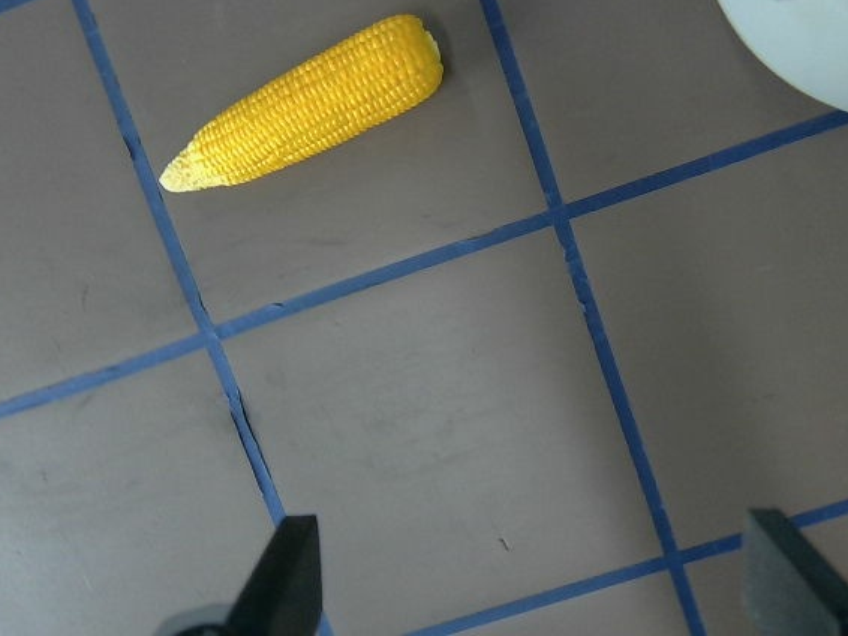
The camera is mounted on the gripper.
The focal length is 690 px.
How far does the hand have to reach forward to get level with the corn at 372,77? Use cm. -> 24.0 cm
vertical distance from gripper axis to the corn at 372,77 (end-effector frame)? Use cm. -> up 14.5 cm
How far left or right should I steer the arm to line up with the corn at 372,77? Use cm. -> left 6.8 cm
